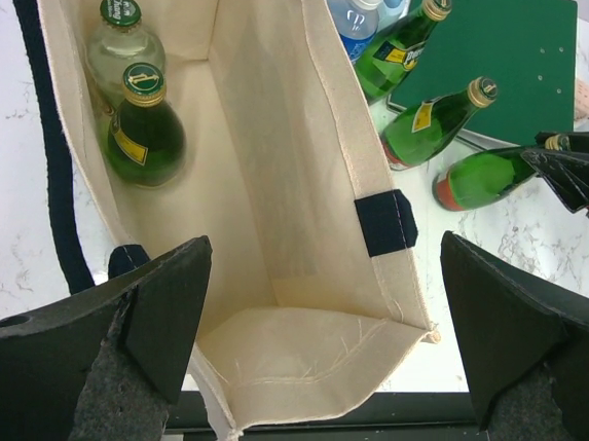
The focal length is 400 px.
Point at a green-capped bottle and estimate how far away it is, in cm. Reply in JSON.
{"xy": [145, 133], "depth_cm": 31.2}
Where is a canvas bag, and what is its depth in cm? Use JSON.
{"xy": [275, 114], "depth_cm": 35.7}
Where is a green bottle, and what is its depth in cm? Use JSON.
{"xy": [390, 58], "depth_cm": 46.0}
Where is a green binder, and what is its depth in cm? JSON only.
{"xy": [509, 32], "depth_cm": 64.1}
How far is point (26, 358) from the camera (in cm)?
5.9
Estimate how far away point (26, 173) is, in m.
0.390
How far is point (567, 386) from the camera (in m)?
0.070
